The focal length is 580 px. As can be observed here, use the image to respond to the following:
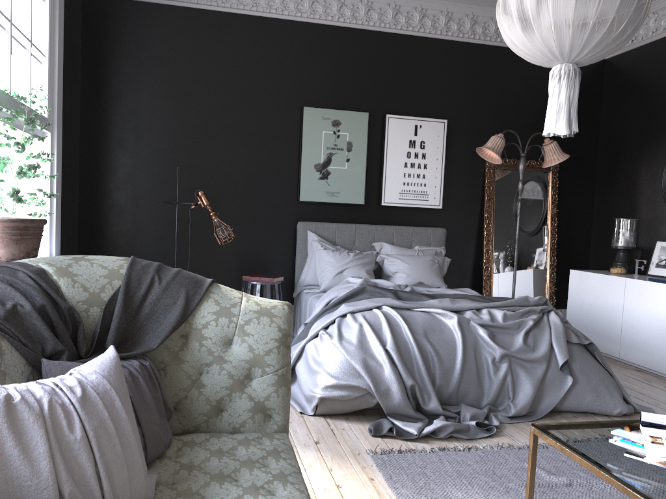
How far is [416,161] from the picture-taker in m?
6.79

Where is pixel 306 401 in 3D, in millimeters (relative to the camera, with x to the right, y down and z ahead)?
(-186, 989, 4065)

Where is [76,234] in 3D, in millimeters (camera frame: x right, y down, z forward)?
(-2675, -280, 6012)

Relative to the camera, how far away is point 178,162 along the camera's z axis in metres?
6.25

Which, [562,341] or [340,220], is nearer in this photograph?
[562,341]

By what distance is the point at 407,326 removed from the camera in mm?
4092

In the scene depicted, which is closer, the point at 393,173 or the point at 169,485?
the point at 169,485

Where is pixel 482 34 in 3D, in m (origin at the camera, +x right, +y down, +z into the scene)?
(1.78, -2.69, 6.85)

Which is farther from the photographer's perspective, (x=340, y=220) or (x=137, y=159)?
(x=340, y=220)

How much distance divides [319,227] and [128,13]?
3008 millimetres

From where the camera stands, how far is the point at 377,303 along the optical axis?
14.6 ft

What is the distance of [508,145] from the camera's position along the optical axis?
7.09m

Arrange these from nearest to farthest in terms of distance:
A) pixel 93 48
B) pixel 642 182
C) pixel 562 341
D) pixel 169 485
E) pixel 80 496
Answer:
1. pixel 80 496
2. pixel 169 485
3. pixel 562 341
4. pixel 93 48
5. pixel 642 182

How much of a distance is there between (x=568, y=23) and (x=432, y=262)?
362 cm

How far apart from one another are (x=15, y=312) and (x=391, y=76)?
5622 millimetres

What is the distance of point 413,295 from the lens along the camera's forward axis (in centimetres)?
467

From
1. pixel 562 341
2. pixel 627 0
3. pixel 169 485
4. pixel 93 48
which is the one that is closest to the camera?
pixel 169 485

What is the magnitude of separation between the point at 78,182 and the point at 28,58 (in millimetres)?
2231

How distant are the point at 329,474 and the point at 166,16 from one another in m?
5.13

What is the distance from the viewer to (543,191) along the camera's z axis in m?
7.18

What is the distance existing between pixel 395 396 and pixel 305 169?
3423mm

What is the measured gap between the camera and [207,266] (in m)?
6.41

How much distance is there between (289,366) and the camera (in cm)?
252
